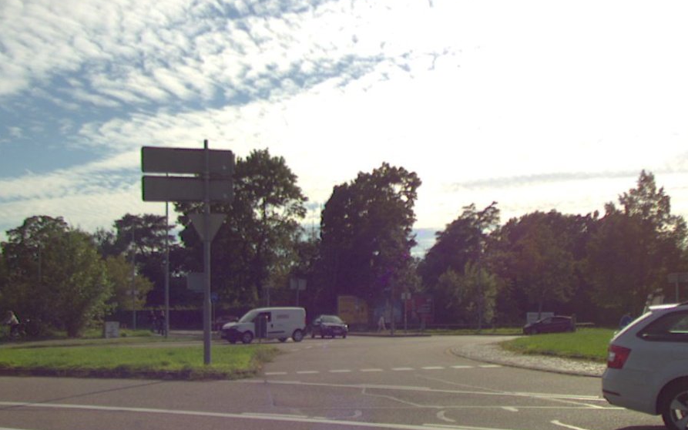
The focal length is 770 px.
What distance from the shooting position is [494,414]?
32.8ft

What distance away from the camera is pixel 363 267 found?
74.9m

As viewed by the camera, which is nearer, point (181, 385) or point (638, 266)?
point (181, 385)

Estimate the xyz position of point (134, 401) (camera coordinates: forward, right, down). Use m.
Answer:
(12.75, -3.54, 3.06)

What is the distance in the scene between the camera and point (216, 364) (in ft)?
58.9

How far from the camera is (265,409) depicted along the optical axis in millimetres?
11265

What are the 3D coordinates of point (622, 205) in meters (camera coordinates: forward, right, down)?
(66.99, 24.15, -0.76)

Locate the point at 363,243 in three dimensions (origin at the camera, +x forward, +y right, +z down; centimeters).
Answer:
(7067, 178, 258)

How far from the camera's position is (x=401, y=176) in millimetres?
73411

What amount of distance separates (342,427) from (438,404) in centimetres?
263

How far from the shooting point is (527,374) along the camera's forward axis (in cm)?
1600

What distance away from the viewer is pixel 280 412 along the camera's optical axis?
10.8m

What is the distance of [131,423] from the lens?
10.0 m

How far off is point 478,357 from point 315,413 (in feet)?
37.8

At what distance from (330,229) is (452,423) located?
67.1m

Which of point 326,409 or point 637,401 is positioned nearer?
point 637,401

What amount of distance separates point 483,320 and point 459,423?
229ft

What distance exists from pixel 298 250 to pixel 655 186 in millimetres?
33830

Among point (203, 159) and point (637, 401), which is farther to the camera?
point (203, 159)

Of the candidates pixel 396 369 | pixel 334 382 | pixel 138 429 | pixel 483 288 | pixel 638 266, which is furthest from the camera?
pixel 483 288

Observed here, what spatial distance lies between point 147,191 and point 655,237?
54.1 meters

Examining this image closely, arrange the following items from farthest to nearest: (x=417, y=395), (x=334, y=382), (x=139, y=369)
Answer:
(x=139, y=369) → (x=334, y=382) → (x=417, y=395)

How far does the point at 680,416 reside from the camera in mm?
7888
